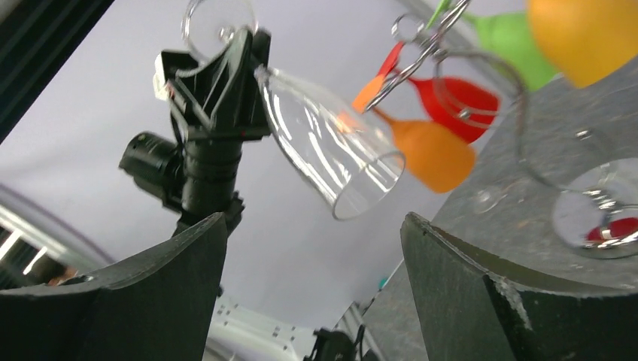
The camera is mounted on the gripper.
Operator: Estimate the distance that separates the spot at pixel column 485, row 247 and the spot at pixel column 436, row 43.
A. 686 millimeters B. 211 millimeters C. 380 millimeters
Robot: C
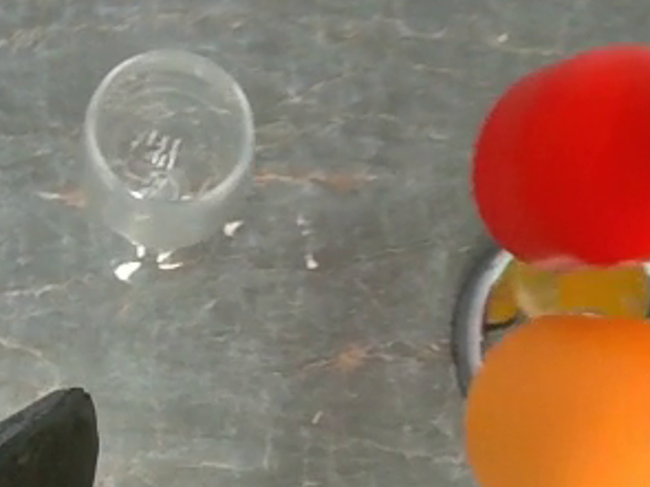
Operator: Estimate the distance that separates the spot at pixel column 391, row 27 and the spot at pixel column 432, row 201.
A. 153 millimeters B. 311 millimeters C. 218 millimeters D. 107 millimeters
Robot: D
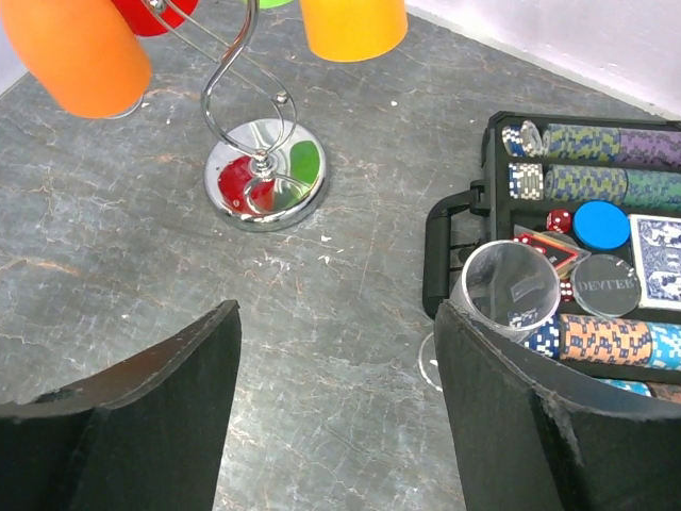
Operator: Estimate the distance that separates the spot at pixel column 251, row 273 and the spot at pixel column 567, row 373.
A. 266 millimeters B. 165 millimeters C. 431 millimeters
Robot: C
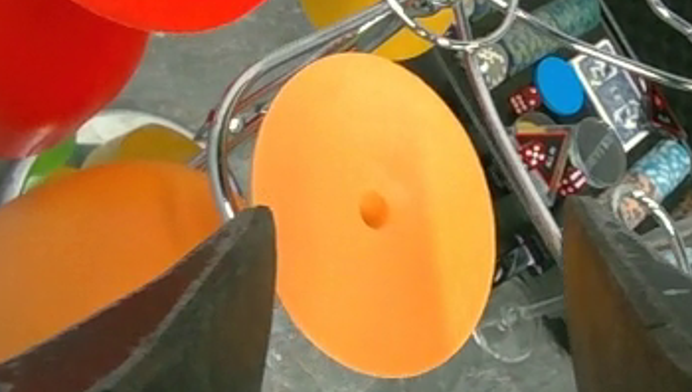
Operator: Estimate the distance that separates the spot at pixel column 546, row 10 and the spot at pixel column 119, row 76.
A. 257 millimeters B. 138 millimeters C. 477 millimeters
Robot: C
